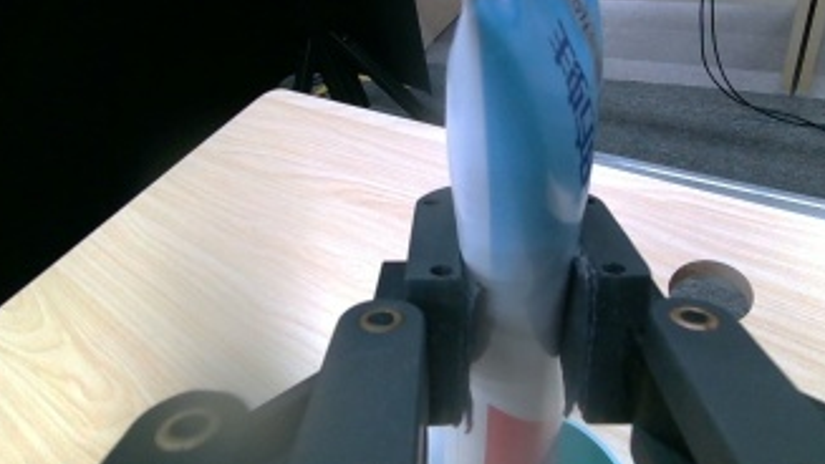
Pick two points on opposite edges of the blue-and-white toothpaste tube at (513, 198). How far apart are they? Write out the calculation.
Physical size ≈ 1.8 cm
Endpoints: (454, 198), (583, 199)
Size in pixels = √((583 − 454)² + (199 − 198)²) = 129 px
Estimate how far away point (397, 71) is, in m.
1.596
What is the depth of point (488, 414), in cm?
9.0
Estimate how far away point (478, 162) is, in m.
0.071
